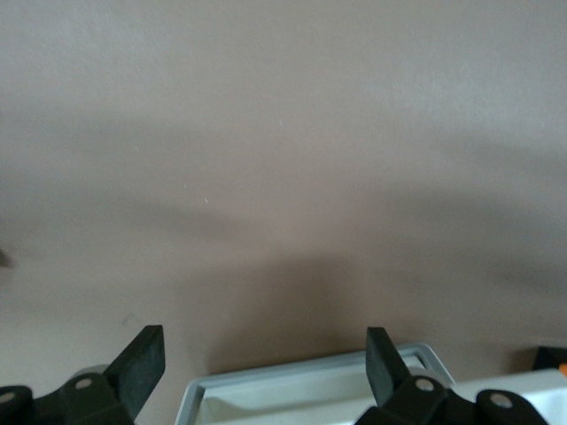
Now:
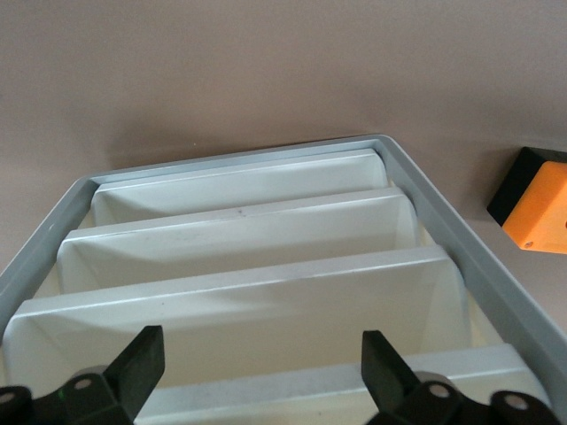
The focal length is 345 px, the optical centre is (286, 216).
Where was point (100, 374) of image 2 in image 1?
on the gripper
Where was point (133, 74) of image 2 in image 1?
[238, 310]
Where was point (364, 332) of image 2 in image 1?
on the gripper
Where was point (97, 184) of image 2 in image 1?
[203, 388]
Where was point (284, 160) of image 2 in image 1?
[347, 367]
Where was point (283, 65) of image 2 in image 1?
[344, 300]
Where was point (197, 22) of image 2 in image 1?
[285, 279]
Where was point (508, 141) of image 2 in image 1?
[525, 342]
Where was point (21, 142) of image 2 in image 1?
hidden
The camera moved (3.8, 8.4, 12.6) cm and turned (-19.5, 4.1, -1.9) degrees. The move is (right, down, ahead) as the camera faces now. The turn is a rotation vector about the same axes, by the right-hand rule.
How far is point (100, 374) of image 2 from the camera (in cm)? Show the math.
Same point in image 1: it moves with the camera, so can't triangulate
Depth by eye ≈ 11.3 cm
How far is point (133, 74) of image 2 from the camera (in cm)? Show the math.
Same point in image 1: (238, 310)
Lens distortion: small
Without the rotation = (238, 310) rotated by (19.5, -4.1, 1.9) degrees = (213, 189)
Parallax in y = 189 − 74 = 115 px
Pixels from centre = 189 − 216 = -27 px
Depth = (focal length × move down − pixels from centre × move ahead) ÷ parallax = (345 × 8.4 − (-27) × 12.6) ÷ 115 = (2898 − (-340.2)) ÷ 115 = 3238.2 ÷ 115 = 28.2 cm
